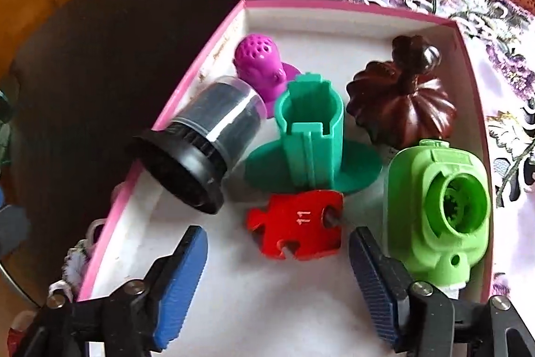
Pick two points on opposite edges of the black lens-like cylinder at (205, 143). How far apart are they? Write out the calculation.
Real size: about 7.7 cm
Opposite edges: (163, 187), (256, 93)
Size in the image = sqrt((256 - 163)^2 + (187 - 93)^2) = 132 px
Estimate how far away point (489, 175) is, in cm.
11.5
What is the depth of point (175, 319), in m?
0.08
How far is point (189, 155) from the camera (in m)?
0.13
